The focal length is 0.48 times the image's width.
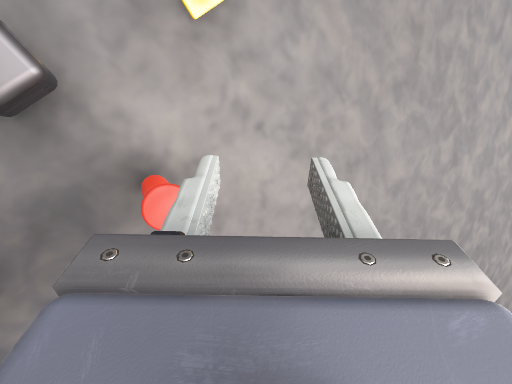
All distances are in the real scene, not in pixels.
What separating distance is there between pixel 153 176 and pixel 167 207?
0.067 meters

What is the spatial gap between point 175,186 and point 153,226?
33 millimetres

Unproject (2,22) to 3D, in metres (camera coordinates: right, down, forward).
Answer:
(-0.176, -0.118, 0.179)

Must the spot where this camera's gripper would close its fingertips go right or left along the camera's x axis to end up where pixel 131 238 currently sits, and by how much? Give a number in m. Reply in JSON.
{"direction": "left", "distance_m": 0.042}

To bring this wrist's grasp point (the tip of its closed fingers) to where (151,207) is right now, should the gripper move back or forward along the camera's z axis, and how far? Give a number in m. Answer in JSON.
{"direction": "forward", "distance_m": 0.019}

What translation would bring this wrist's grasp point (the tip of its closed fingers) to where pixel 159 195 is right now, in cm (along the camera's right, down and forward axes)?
(-7.4, 1.6, 2.0)

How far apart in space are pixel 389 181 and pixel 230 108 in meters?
0.316

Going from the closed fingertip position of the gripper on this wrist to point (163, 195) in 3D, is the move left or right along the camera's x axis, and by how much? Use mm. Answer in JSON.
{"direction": "left", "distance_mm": 72}

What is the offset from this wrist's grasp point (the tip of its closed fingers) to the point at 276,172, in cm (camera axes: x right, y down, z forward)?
(2.2, -1.2, 17.4)

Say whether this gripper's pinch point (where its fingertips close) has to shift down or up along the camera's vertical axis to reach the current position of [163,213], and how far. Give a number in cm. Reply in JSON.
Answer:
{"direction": "down", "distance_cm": 2.9}

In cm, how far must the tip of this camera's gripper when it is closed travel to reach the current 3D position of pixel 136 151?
15.7

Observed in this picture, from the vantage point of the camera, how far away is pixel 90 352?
0.161 ft

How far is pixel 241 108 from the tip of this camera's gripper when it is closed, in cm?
15.9

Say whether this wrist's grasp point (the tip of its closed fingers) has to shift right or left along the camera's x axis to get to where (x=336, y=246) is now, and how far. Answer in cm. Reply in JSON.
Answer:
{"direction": "right", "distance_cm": 1.8}

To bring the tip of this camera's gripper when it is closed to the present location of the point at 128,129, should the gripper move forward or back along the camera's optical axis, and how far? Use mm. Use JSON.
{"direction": "forward", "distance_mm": 85}

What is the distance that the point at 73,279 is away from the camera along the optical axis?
0.064m

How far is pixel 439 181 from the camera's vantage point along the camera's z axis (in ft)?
1.723

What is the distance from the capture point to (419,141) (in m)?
0.466

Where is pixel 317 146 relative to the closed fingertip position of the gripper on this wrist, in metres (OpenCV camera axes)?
(0.081, -0.050, 0.197)

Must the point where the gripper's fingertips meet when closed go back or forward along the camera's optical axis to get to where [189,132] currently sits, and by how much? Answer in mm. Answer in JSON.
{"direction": "forward", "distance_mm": 112}
